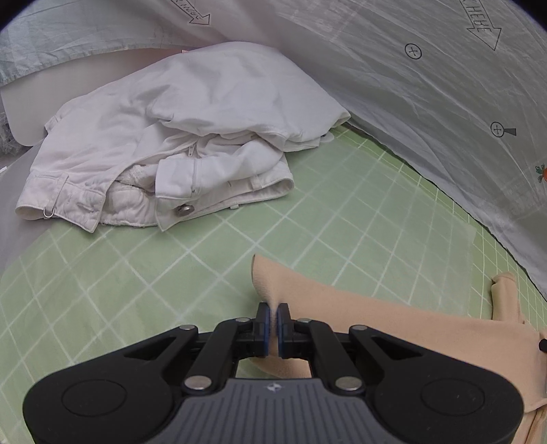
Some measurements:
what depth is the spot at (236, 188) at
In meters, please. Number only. 0.246
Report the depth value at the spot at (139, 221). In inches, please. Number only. 8.4
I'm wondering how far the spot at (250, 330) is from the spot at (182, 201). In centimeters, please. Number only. 13.6
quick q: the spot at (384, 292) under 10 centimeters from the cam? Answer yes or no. No
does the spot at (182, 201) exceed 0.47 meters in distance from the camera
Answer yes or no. No
